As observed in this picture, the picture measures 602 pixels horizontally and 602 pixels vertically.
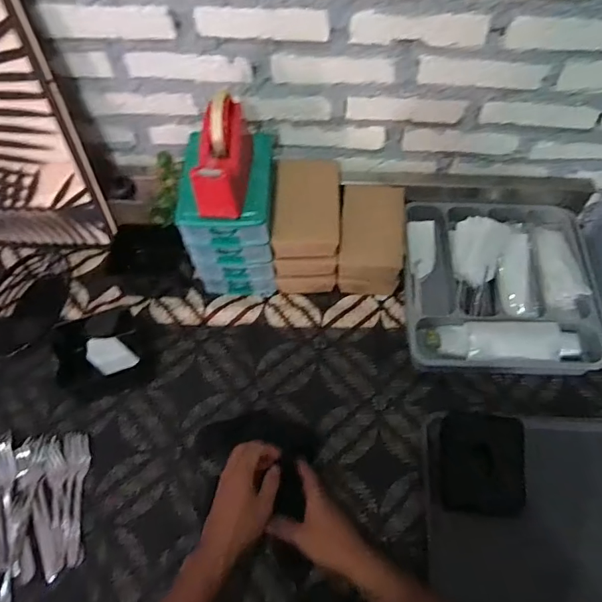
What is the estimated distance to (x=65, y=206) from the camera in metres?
0.872

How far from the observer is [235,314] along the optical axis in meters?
0.843

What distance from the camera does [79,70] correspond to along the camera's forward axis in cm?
75.3

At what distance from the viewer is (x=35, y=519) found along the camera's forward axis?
0.668 m

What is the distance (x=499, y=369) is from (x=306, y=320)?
0.345m

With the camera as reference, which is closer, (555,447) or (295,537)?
(295,537)

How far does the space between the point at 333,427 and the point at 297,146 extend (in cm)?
51.5

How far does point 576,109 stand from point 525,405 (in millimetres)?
501

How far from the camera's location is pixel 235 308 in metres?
0.850

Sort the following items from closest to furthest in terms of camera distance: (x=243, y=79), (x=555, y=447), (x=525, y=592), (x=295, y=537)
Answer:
(x=295, y=537) < (x=525, y=592) < (x=555, y=447) < (x=243, y=79)

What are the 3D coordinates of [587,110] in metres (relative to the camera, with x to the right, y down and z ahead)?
(0.479, -0.317, 0.743)

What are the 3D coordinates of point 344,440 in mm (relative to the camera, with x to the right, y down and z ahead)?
(70, 224, 714)

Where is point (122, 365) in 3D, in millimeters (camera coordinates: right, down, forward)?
(-301, 111, 788)

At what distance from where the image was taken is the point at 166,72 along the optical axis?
749 mm

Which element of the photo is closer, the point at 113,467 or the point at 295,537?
the point at 295,537

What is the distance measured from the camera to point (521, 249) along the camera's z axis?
804 millimetres

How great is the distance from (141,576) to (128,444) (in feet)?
0.623

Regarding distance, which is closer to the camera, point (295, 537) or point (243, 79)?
point (295, 537)

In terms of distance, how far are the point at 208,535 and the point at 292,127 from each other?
0.672 m

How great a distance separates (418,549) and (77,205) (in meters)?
0.818

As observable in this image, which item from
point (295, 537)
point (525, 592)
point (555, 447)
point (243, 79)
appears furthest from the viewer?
point (243, 79)

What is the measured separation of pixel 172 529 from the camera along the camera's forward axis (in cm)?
66.1

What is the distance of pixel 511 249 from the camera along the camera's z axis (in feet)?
2.614
